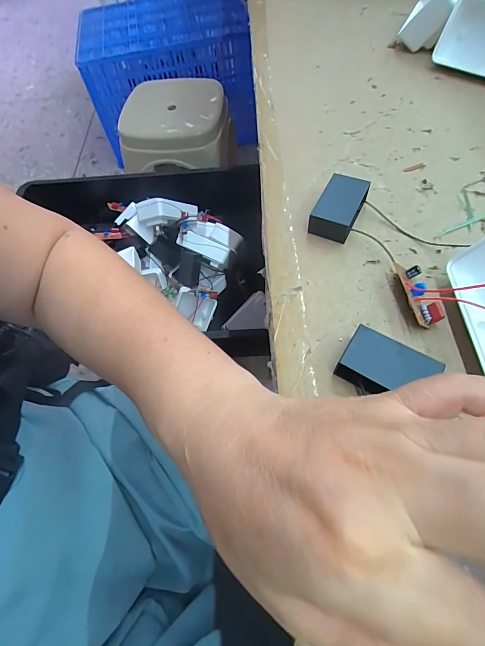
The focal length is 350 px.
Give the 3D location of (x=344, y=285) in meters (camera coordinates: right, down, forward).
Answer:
(0.068, -0.025, 0.228)

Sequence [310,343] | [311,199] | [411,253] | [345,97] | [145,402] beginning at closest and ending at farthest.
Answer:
[145,402] → [310,343] → [411,253] → [311,199] → [345,97]

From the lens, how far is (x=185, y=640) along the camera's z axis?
0.348 m

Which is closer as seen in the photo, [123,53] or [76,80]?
[123,53]

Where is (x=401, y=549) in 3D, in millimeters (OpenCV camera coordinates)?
(40, 57, 86)

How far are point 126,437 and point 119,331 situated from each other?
0.707 ft

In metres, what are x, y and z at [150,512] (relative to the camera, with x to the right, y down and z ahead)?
(-0.091, 0.188, 0.343)

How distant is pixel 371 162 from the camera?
285 millimetres

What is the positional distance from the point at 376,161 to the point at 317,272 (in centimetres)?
12.5

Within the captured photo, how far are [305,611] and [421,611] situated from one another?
1.47 inches

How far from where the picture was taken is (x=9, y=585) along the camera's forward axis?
0.219m

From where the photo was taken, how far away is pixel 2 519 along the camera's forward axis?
0.234 m

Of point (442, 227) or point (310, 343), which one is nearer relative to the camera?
point (310, 343)

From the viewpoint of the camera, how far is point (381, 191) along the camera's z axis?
10.58 inches

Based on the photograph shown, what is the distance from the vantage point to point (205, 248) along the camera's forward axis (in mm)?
520

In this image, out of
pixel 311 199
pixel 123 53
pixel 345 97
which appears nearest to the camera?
pixel 311 199

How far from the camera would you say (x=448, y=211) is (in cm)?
25.2

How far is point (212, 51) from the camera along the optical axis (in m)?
1.423

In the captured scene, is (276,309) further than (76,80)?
No

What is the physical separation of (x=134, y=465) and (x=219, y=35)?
1610 millimetres

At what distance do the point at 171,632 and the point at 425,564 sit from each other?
38.6 cm

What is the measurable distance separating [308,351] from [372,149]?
0.198 meters

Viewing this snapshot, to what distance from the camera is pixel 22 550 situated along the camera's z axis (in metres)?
0.233
